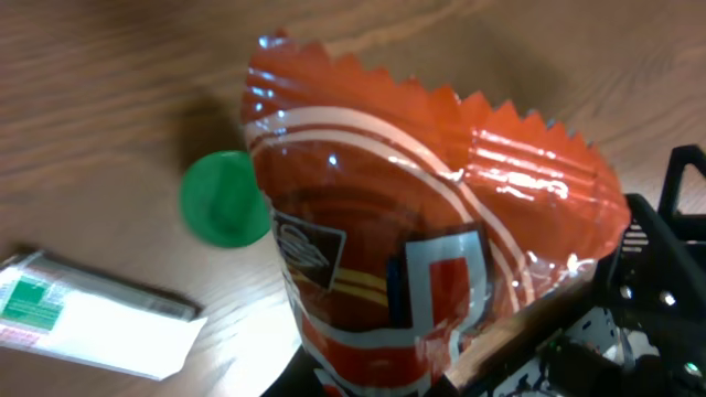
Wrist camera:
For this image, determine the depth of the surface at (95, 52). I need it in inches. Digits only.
10.6
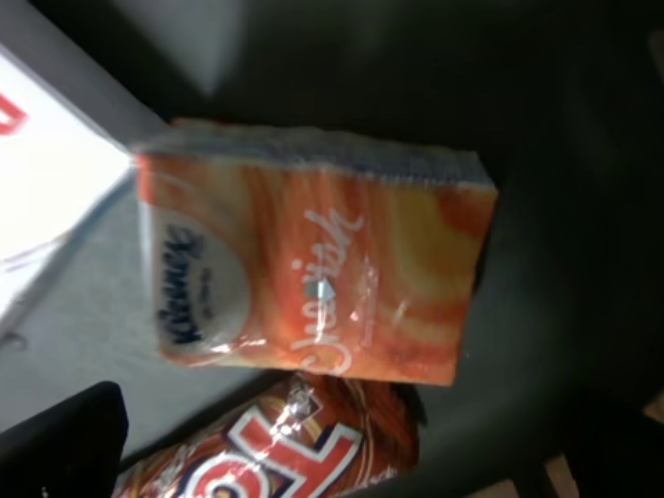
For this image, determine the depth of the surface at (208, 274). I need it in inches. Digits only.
3.6
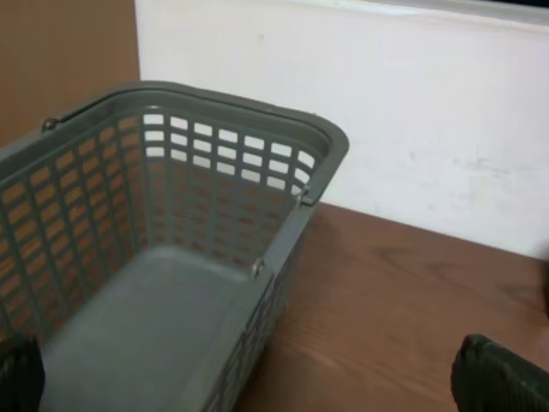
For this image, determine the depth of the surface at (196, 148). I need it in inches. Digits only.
23.1
